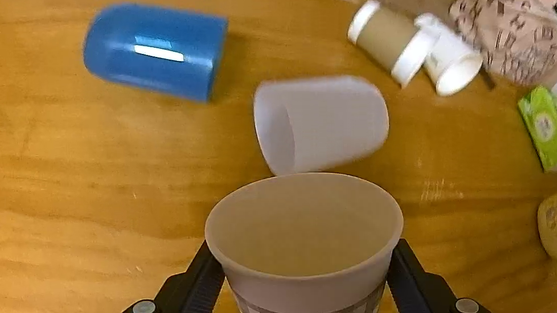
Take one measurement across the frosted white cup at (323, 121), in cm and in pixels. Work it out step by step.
Actual span: about 10.2 cm
Endpoints: (256, 130), (387, 114)
Span in the image = sqrt((387 - 256)^2 + (130 - 114)^2) = 132 px
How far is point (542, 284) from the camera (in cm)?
29.8
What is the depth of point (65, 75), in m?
0.201
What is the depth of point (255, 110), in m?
0.232
